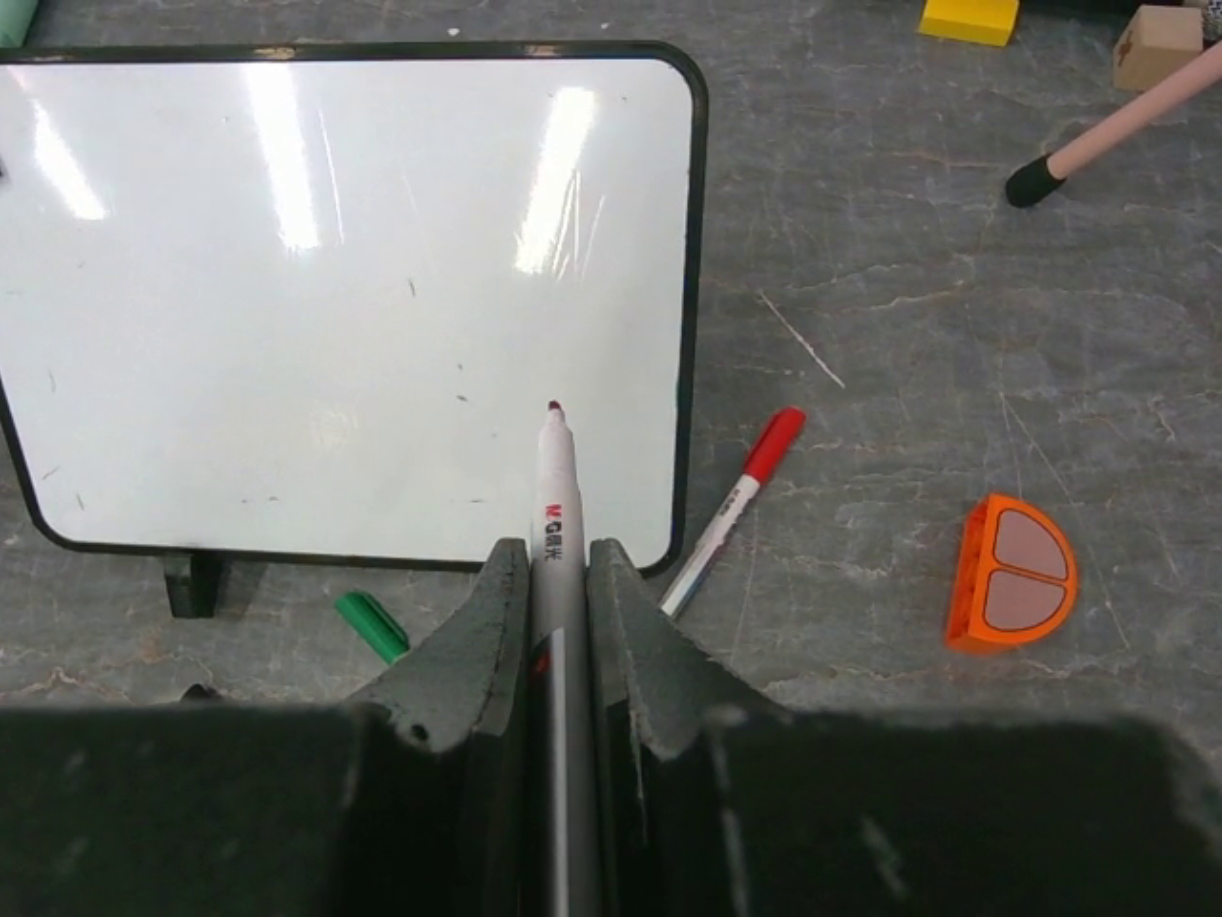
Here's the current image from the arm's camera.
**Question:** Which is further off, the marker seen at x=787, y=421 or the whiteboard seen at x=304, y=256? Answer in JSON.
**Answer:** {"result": "marker"}

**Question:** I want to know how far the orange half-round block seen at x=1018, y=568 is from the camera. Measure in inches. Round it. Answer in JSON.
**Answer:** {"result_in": 13}

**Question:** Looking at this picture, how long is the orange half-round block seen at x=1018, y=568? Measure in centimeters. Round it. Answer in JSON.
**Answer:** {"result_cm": 6}

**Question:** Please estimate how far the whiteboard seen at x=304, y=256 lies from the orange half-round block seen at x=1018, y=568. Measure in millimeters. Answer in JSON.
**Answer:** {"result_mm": 311}

